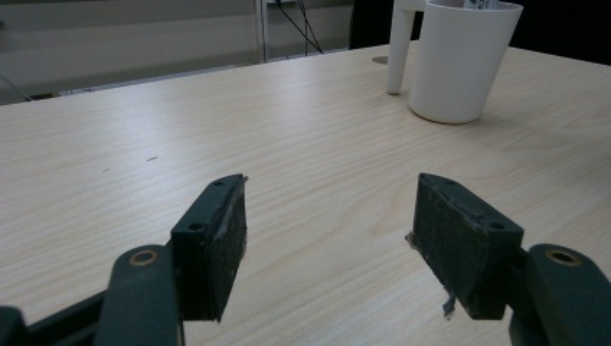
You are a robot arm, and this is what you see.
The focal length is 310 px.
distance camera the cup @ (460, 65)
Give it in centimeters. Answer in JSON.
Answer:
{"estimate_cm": 26.0}
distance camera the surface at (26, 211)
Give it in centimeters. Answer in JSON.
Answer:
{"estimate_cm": 19.0}
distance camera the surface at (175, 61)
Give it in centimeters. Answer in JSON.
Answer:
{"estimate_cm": 137.6}
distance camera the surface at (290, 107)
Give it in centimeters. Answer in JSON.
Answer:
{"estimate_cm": 32.4}
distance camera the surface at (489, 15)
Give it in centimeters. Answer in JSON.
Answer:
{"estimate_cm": 23.5}
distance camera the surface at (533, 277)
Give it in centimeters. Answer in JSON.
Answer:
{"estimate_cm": 6.0}
